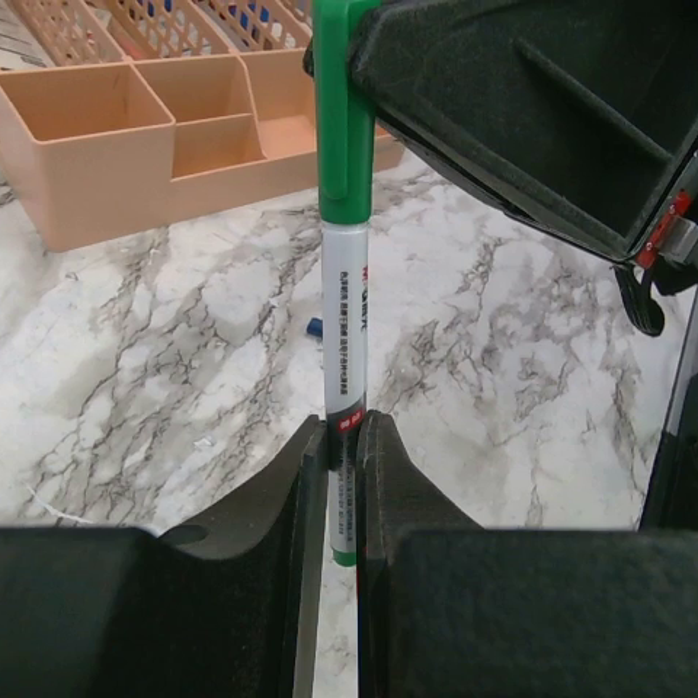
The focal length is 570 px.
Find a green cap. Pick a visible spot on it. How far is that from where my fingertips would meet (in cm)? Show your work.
Where the fingertips would meet: at (345, 427), depth ≈ 14.9 cm
Green cap: at (343, 112), depth ≈ 10.2 cm
Forward = object depth − fingertip depth = 10.2 − 14.9 = -4.7 cm
Right of the fingertips ≈ 0.2 cm
Down from the fingertips ≈ -6.2 cm
Total distance = √(forward² + right² + down²) = √((-4.7)² + 0.2² + (-6.2)²) = 7.8 cm
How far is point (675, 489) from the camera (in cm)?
43.2
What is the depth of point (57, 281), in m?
0.363
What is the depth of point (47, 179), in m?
0.326
